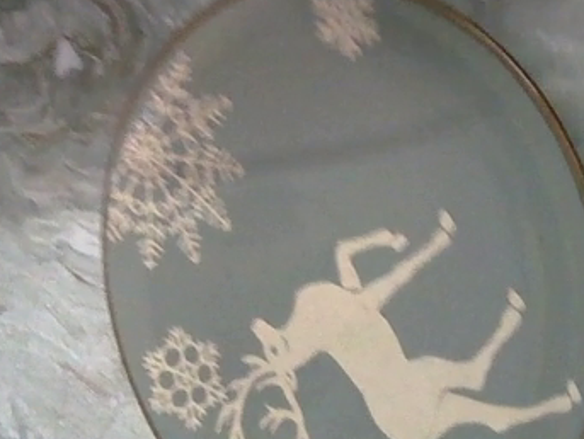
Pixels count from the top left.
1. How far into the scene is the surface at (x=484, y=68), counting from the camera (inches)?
The surface at (x=484, y=68) sits about 7.4 inches away.
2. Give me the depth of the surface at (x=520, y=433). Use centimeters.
That's 19.7 centimeters.
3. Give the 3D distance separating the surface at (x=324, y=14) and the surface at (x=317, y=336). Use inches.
Around 4.5 inches, point to point.
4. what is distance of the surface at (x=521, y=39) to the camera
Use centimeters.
Looks like 19.9 centimeters.
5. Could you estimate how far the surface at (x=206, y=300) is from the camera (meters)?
Estimated at 0.281 meters.
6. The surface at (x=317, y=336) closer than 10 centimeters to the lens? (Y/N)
N
